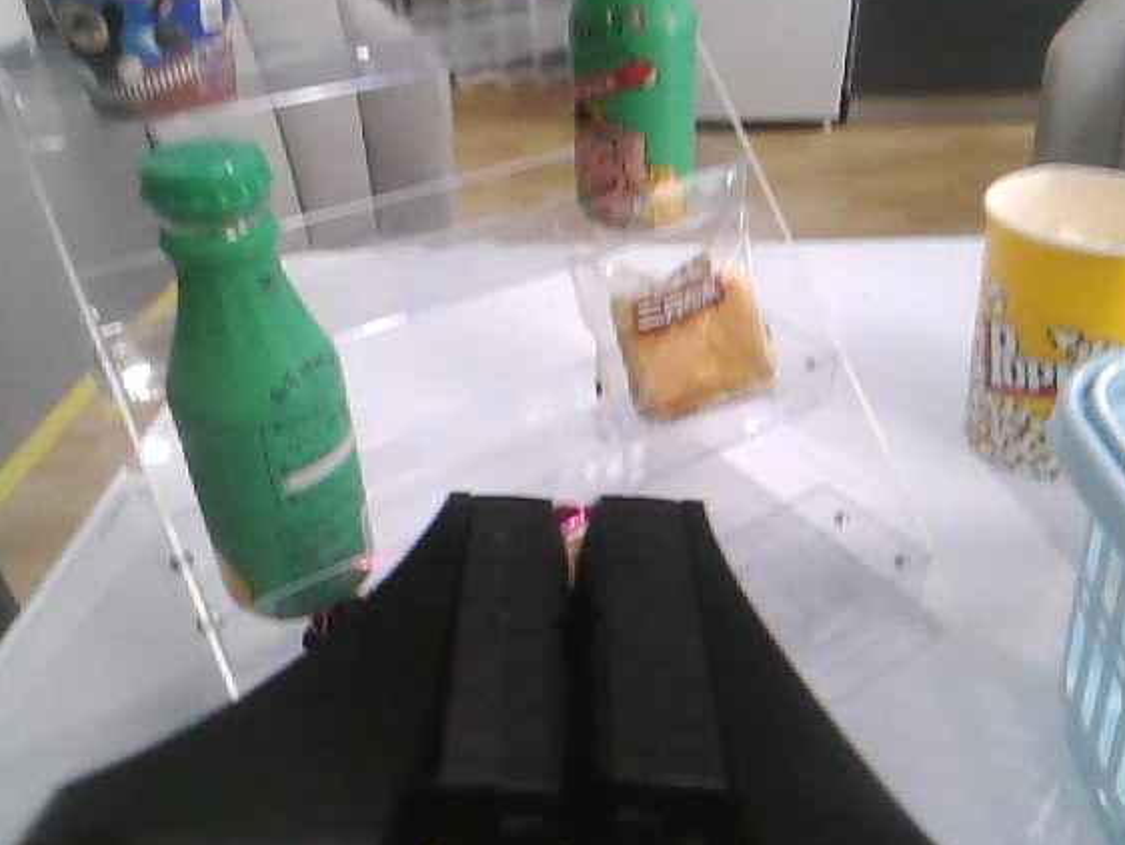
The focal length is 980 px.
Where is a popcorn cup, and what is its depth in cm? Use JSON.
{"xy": [1087, 247], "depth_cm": 52.7}
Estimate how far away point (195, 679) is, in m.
0.522
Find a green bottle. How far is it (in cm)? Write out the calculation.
Location: (257, 393)
Endpoints: (181, 142), (322, 608)
Span in the image = sqrt((322 - 181)^2 + (608 - 142)^2) = 487 px
Real span ≈ 18.9 cm
Distance = focal length * real span / span in the image = 980 * 18.9 / 487 = 38.0 cm
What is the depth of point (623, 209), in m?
0.507
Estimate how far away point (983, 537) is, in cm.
59.1
